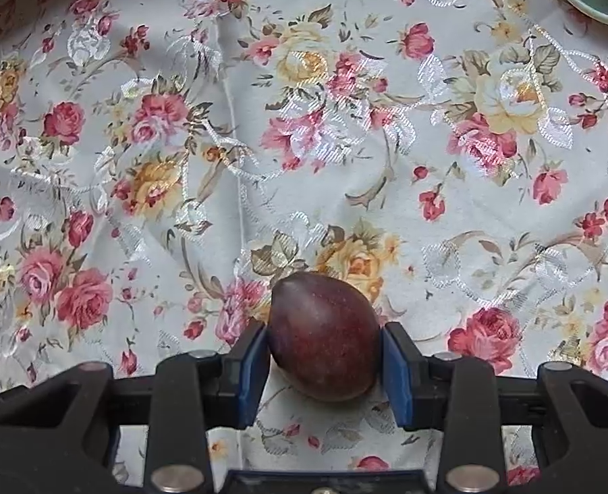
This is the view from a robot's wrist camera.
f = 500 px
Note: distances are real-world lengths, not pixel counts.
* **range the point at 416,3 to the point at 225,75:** 3.3 inches.
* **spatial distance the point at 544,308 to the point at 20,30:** 11.7 inches.
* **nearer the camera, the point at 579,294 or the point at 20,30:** The point at 579,294.
